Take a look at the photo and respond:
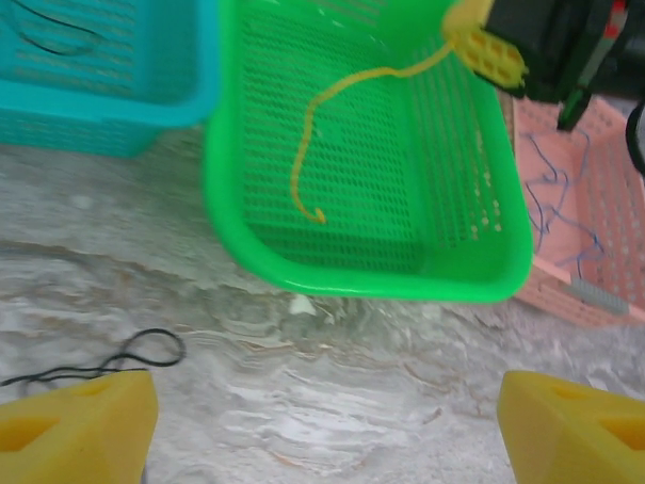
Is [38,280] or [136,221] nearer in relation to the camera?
[38,280]

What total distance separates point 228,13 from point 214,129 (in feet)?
0.327

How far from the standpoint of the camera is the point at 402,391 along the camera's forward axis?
1.157ft

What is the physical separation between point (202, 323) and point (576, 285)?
0.321 meters

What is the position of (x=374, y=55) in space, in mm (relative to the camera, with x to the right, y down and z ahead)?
(61, -218, 487)

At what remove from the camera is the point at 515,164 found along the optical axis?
0.365m

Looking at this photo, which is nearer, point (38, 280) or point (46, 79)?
point (38, 280)

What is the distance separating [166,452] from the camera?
26.3 centimetres

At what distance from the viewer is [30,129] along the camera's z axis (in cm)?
25.2

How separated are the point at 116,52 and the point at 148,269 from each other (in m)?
0.189

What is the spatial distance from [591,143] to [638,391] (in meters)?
0.325

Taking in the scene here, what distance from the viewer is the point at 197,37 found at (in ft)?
0.846

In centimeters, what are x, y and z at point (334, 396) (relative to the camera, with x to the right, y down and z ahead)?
(0.9, 11.9, 32.5)

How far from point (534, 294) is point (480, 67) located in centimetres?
25.6

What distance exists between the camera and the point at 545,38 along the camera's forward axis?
22.9 cm

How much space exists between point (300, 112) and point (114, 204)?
19.3 centimetres

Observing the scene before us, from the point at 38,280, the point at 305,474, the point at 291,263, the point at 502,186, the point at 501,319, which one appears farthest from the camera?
the point at 501,319

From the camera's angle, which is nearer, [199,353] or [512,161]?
[199,353]

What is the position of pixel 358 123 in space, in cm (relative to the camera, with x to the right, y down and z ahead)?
(3.8, -12.4, 43.6)

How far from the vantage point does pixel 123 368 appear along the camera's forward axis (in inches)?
10.57

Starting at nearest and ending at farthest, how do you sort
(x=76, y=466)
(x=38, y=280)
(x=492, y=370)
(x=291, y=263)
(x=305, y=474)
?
(x=76, y=466), (x=291, y=263), (x=38, y=280), (x=305, y=474), (x=492, y=370)

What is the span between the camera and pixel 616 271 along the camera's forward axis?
1.573 feet

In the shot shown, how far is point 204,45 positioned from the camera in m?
0.256
